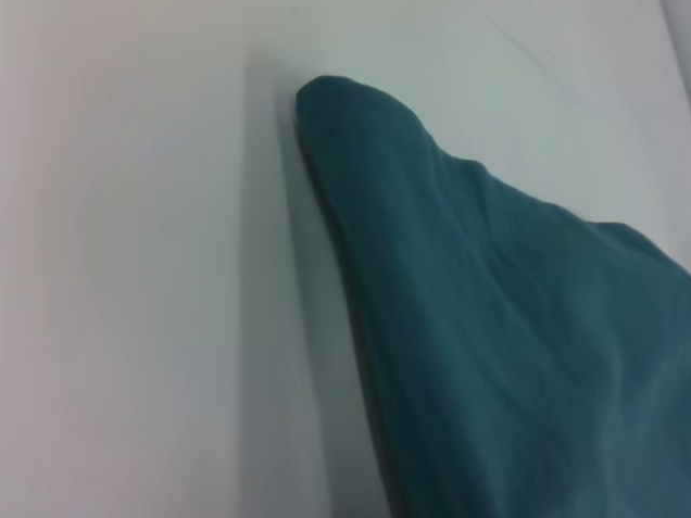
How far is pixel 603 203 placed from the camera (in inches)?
18.42

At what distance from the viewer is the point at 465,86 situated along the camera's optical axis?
0.356m

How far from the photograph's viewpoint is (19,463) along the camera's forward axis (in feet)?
0.445

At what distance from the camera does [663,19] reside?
34.39 inches

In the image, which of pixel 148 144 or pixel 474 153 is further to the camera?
pixel 474 153

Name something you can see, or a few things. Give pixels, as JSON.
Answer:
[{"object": "blue shirt", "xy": [510, 325]}]

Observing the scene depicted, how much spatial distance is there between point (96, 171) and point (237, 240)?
4.5cm

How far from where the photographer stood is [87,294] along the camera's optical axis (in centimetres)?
15.7

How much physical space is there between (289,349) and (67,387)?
6.7cm

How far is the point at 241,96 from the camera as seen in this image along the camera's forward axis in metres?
0.219

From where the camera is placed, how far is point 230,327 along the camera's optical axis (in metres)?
0.186

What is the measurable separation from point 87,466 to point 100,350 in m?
0.026

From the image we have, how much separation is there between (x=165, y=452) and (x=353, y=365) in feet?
0.251

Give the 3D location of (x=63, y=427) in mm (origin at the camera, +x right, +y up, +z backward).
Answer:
(-61, -37, -144)

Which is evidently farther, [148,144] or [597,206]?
[597,206]

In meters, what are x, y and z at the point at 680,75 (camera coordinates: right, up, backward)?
(0.420, 0.231, -0.844)

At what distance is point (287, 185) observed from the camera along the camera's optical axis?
0.222 meters

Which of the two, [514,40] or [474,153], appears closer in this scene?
[474,153]
